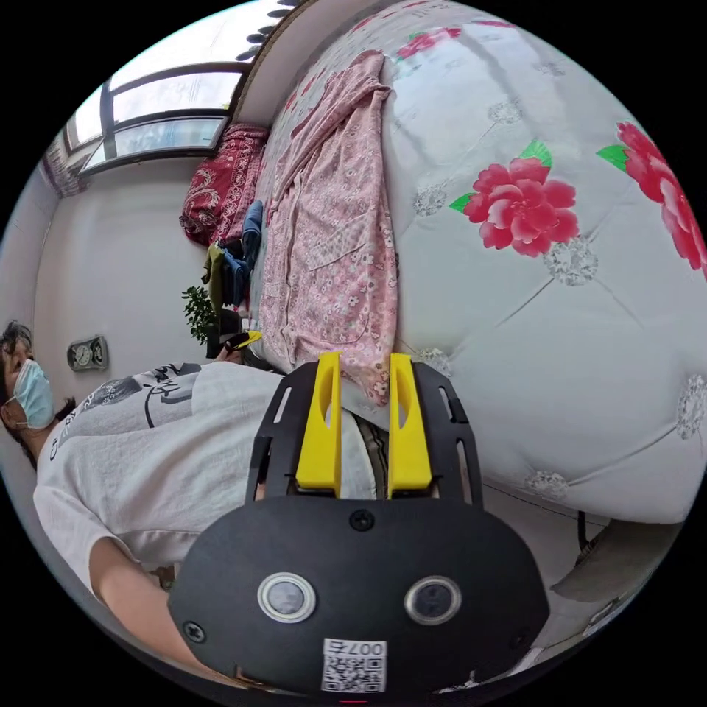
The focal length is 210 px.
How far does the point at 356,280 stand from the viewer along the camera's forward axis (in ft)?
0.668

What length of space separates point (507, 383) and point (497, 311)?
0.147 ft

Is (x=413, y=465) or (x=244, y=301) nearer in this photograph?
(x=413, y=465)

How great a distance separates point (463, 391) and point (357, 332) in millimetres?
118

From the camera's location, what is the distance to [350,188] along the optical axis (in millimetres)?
184

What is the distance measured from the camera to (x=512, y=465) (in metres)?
0.102

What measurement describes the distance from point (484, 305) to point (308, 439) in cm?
12.8

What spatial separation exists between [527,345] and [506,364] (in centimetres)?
1.8

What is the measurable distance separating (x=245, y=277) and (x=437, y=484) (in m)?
1.132

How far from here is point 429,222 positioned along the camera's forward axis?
0.463 feet

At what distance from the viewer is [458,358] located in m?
0.135

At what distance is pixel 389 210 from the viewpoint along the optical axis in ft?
0.565

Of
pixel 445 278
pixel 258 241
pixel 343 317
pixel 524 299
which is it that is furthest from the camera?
pixel 258 241

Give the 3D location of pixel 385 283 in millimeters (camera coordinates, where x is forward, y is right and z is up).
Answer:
(180, 27, 71)

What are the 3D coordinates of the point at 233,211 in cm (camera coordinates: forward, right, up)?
(101.2, -81.4, 99.4)

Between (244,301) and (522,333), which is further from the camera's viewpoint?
(244,301)

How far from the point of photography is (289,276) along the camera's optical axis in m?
0.356

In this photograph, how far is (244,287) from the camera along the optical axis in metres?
0.958

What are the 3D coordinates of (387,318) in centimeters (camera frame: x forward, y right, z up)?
(17.6, 2.8, 3.8)

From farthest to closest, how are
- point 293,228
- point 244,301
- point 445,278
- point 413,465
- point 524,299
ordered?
point 244,301 → point 293,228 → point 445,278 → point 524,299 → point 413,465

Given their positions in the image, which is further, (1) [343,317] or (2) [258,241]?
(2) [258,241]

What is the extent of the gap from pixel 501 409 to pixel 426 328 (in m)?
0.082

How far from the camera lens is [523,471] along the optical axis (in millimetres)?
95
